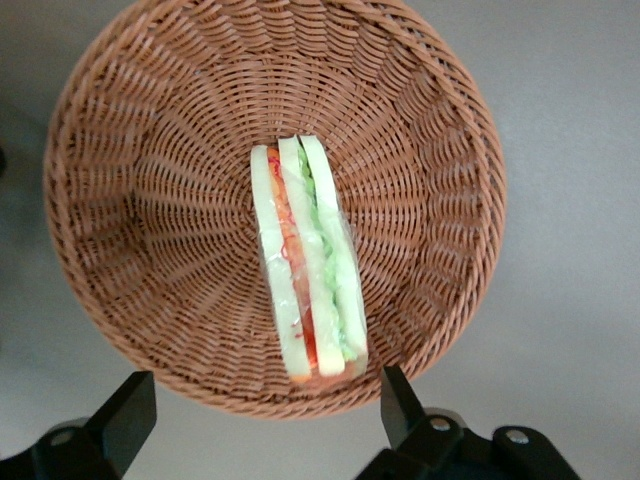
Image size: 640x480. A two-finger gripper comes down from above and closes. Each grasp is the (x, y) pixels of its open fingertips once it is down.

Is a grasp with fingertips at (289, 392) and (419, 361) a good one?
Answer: No

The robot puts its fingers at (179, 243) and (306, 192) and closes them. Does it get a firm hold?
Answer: No

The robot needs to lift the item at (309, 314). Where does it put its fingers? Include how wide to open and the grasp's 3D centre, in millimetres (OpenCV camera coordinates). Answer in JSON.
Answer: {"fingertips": [[255, 268], [374, 245]], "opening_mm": 69, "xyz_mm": [-5, 7, 221]}

